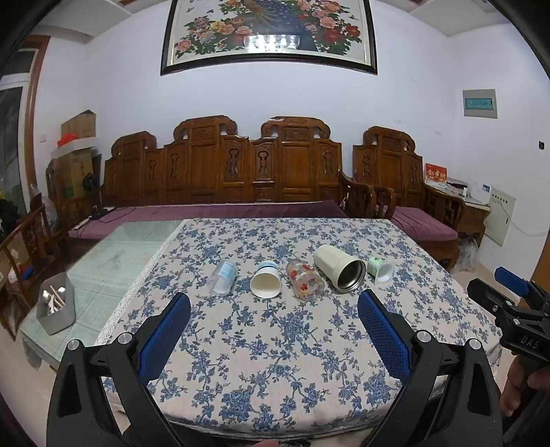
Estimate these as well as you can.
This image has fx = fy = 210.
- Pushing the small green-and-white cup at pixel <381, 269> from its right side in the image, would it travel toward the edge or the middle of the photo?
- The middle.
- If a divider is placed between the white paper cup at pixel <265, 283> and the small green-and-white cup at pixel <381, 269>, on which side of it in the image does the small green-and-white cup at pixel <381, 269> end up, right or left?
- Right.
